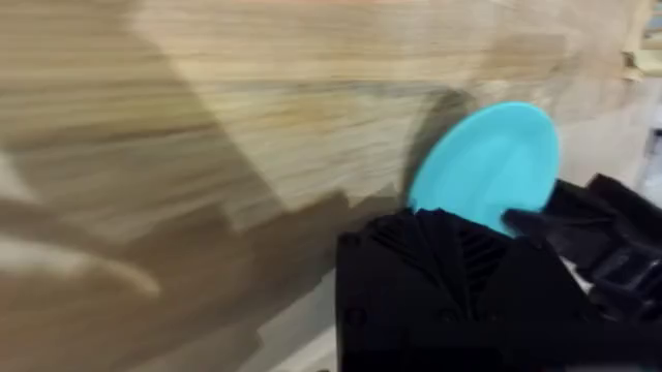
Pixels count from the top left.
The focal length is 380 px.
Query: At what distance from the camera does the plate at (x=488, y=163) appear (cm)?
Result: 21.3 cm
Query: The spot at pixel (x=230, y=72) further away than the spot at pixel (x=461, y=191)? Yes or no?
Result: no
Query: The spot at pixel (x=329, y=99) is further than the spot at pixel (x=154, y=171) by how much (cm)?
Result: 4.2 cm
